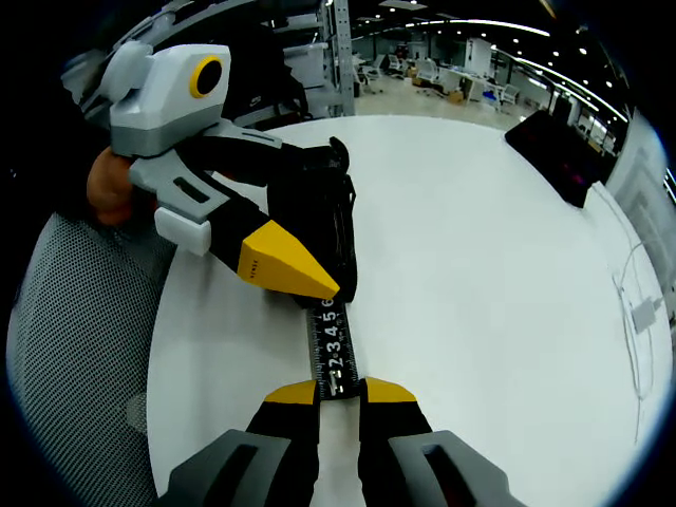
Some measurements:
**Question:** Ranking the spot at (294, 257) and the spot at (486, 235) by distance from the camera, which comes out farther?
**Answer:** spot at (486, 235)

**Question:** How far does the blade @ (330, 342) lie from the point of view of this shot? Measure in mm. Just the number.
**Answer:** 131

**Question:** Report the depth value at the spot at (185, 224). Measure in mm. Just the number.
**Answer:** 91

**Question:** Who's closer to the camera, the spot at (397, 200) or the spot at (396, 90)?
**Answer:** spot at (397, 200)

**Question:** What's farther from the viewpoint: the spot at (456, 360) or the spot at (426, 263)?
**Answer:** spot at (426, 263)

